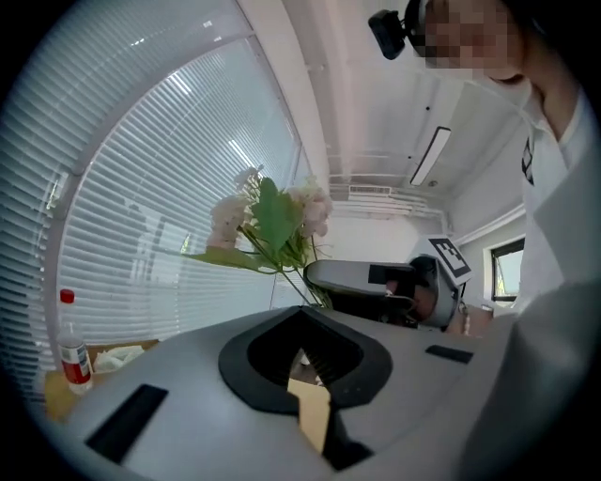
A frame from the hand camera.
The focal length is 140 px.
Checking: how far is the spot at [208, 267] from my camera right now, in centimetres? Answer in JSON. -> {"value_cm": 49.7}
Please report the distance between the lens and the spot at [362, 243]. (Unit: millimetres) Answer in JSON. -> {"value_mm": 3138}
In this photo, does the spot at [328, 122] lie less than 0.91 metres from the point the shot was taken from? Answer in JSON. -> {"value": false}
